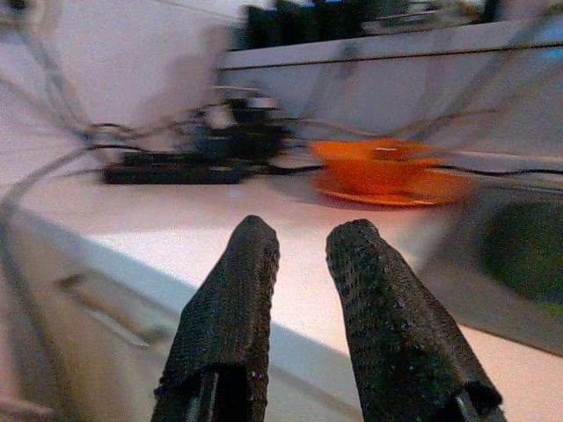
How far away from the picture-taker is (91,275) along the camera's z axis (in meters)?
0.373

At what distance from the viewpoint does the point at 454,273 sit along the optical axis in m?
0.280

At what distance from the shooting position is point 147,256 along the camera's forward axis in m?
0.327

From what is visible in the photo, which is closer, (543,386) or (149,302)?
(543,386)

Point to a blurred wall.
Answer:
(132,54)

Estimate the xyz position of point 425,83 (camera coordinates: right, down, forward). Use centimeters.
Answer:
(23.9, -20.6, 59.5)

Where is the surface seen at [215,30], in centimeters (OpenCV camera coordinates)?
(-16.4, -42.6, 85.2)

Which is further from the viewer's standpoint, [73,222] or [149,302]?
[73,222]

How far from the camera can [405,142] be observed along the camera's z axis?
54.9 cm

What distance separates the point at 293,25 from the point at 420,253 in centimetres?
67.9

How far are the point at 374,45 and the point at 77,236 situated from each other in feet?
1.814

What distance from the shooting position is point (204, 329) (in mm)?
63

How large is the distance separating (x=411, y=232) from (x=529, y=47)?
359 mm

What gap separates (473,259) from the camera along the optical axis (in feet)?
1.001

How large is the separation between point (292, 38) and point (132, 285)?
69.2 cm

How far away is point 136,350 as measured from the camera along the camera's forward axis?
0.364 m

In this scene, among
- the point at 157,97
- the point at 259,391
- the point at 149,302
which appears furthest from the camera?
the point at 157,97

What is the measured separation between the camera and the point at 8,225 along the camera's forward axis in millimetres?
491

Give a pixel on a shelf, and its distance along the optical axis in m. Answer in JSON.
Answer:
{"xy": [395, 48], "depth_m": 0.604}
